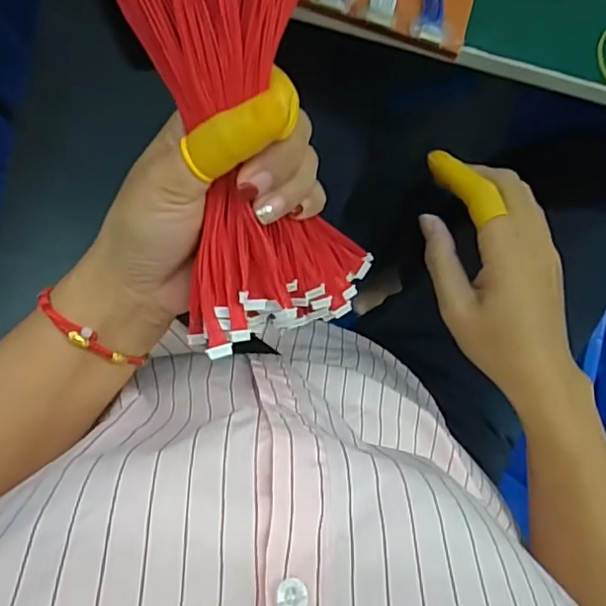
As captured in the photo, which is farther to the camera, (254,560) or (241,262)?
(241,262)

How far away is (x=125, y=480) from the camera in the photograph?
0.682ft

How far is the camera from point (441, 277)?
34.9cm

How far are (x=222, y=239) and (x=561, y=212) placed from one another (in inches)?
18.96

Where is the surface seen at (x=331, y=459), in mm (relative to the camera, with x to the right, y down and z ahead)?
(12, 66, 235)

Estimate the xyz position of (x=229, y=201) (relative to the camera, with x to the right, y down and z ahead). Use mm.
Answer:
(-34, -47, 265)

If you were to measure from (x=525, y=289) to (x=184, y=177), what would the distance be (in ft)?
0.650

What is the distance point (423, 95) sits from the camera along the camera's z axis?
0.714m

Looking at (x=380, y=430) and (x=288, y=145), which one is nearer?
(x=288, y=145)

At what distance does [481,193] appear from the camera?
1.085 ft

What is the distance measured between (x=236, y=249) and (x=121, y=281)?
6.0 centimetres

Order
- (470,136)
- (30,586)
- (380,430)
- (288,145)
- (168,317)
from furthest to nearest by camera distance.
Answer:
(470,136) → (380,430) → (168,317) → (288,145) → (30,586)

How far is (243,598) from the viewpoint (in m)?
0.189

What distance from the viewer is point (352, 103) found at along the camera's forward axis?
2.479ft

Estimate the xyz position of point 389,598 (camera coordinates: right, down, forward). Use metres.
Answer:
(0.031, 0.106, 0.195)

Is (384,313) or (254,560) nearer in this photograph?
(254,560)

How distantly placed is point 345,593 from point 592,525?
229mm

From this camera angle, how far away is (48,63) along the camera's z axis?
1.032 metres

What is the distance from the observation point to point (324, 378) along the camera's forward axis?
14.51 inches

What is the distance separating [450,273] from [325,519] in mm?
188

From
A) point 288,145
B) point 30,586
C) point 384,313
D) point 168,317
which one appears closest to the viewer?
point 30,586

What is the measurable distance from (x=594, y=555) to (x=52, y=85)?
1107 mm

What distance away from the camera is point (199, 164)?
248 millimetres
